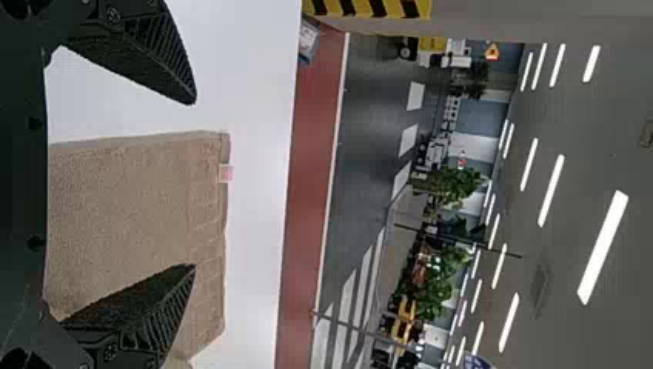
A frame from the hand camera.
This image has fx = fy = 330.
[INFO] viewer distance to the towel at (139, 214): 1 foot
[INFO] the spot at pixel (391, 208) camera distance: 22 feet
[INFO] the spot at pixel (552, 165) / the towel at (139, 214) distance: 23 feet
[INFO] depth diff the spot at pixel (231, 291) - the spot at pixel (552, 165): -18 feet
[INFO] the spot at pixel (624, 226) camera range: 10 feet
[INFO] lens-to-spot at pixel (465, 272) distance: 39 feet
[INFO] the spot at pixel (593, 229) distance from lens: 12 feet
